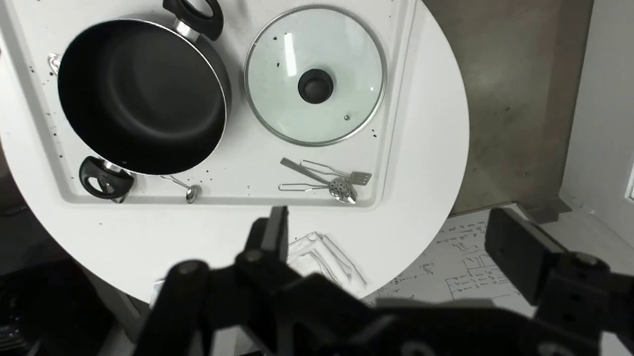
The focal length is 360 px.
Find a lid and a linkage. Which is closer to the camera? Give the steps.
Lid: pixel (315, 76), depth ≈ 59.9 cm
Linkage: pixel (218, 296), depth ≈ 10.8 cm
Compare the depths: 10.8 < 59.9
Closer to the camera: linkage
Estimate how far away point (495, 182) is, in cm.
152.4
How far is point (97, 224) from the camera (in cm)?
78.4
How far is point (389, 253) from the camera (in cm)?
81.0
